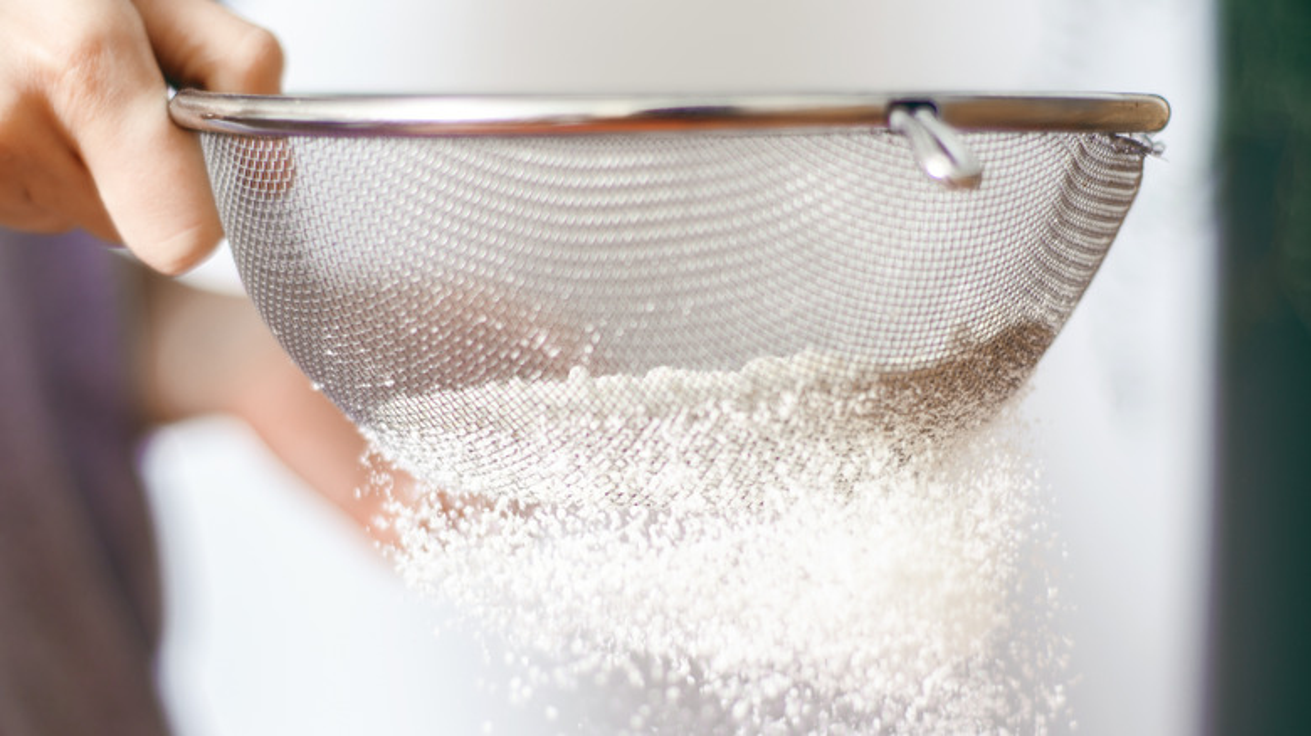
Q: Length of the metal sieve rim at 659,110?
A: 0.170 m
